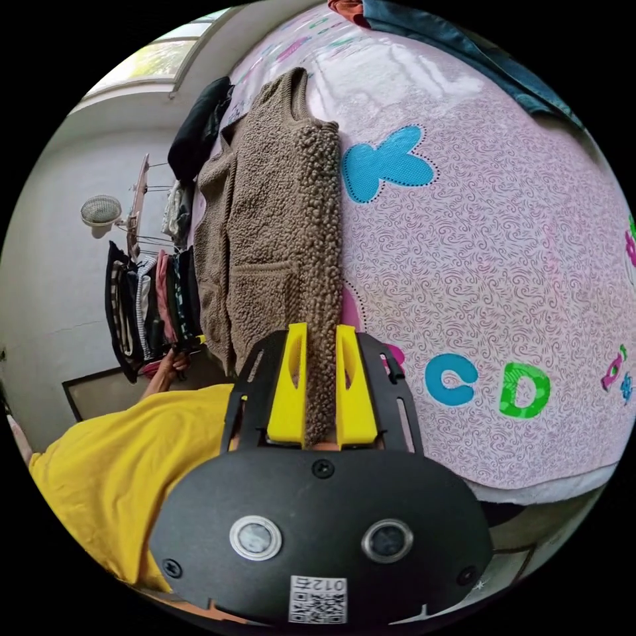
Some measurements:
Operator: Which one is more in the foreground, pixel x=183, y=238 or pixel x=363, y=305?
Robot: Pixel x=363, y=305.
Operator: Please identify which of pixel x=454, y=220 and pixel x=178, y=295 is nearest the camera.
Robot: Pixel x=454, y=220.
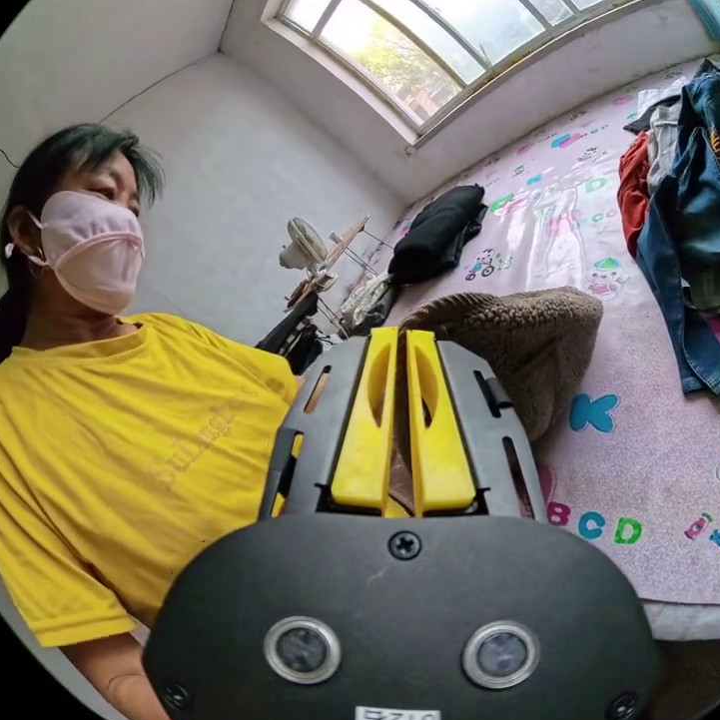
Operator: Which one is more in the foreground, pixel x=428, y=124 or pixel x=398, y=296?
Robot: Pixel x=398, y=296.
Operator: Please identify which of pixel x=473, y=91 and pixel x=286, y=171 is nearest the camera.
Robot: Pixel x=473, y=91.
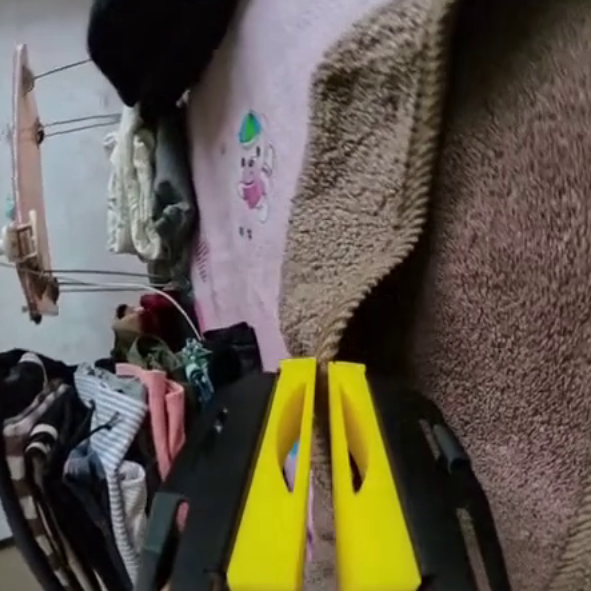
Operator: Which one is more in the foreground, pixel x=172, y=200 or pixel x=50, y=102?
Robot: Pixel x=172, y=200.
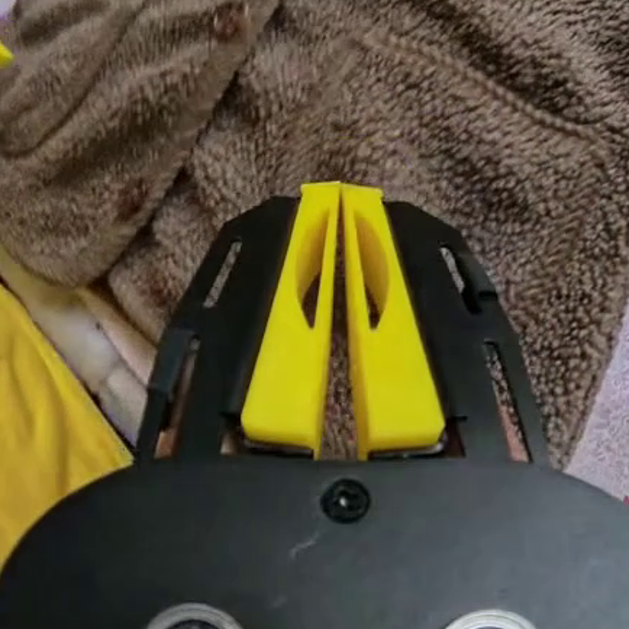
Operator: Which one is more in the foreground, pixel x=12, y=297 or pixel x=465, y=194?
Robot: Pixel x=465, y=194.
